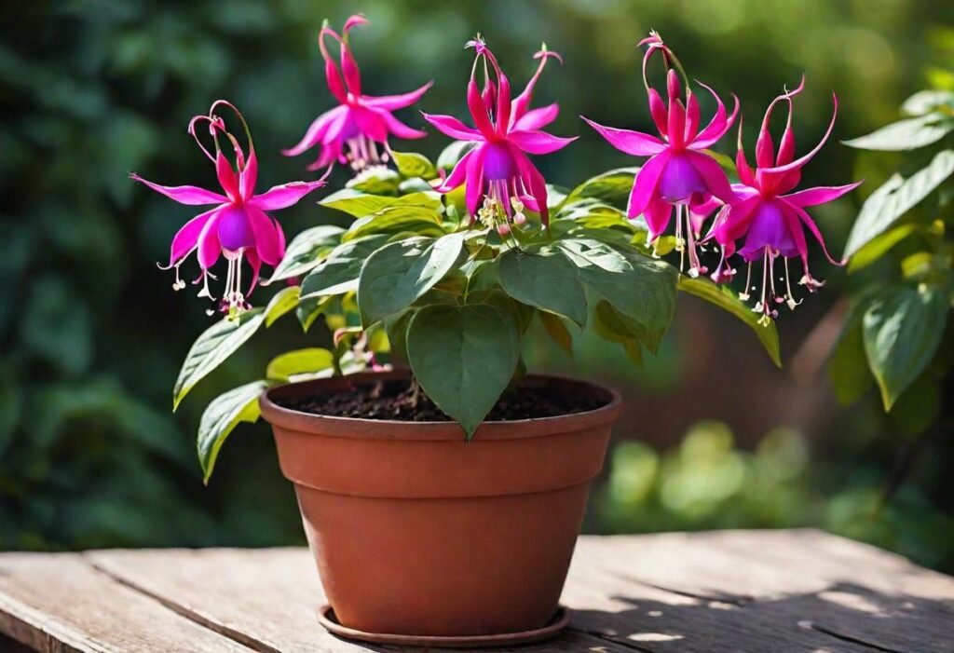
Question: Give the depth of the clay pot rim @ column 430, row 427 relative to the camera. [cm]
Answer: 80.1 cm.

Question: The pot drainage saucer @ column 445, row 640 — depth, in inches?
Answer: 32.5 in.

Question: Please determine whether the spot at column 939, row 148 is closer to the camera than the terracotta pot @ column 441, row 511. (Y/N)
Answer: N.

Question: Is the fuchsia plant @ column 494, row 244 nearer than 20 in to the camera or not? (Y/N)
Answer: N.

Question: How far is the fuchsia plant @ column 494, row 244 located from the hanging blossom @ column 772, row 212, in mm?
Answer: 111 mm.

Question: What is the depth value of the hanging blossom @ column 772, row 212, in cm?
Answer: 78.5 cm.

